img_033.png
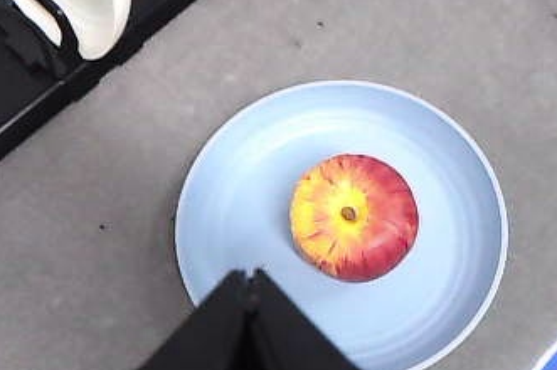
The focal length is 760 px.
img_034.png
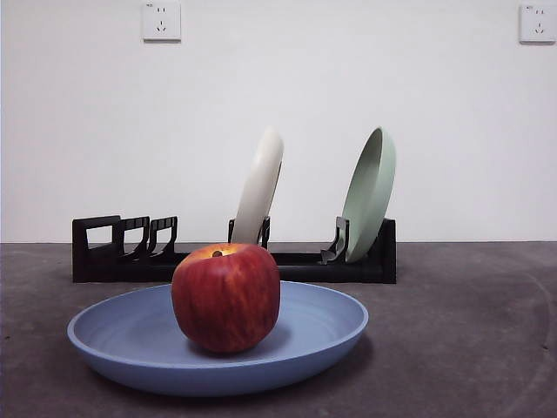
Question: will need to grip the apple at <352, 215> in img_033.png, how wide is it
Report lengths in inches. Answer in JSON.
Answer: {"answer_in": 3.0}

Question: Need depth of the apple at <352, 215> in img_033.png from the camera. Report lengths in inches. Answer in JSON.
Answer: {"answer_in": 18.1}

